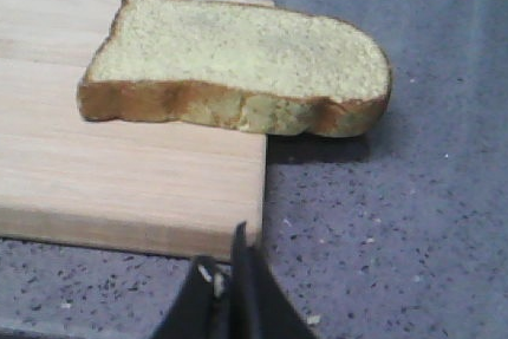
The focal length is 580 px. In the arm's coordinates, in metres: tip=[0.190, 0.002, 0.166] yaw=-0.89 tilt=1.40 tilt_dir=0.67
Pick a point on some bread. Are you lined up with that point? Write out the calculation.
Bread: pixel (256, 69)
Going straight down, the gripper lands: below the image
Gap right in the image ≈ 0.016 m
Gap up in the image ≈ 0.167 m
Image right, in the arm's axes = (cos(yaw), sin(yaw)) = (cos(-0.89), sin(-0.89)) = (0.629, -0.777)
Image up, in the arm's axes = (-sin(yaw), cos(yaw)) = (0.777, 0.629)
Move = gap right × image right + gap up × image up = 0.016 × (0.629, -0.777) + 0.167 × (0.777, 0.629) = (0.140, 0.093) m
Goal = tip + move = (0.190, 0.002) + (0.140, 0.093) = (0.330, 0.095) m
Distance to move = √(0.140² + 0.093²) = 0.168 m
Lined up (within 0.02 m)? 0.168 ≥ 0.02, so no
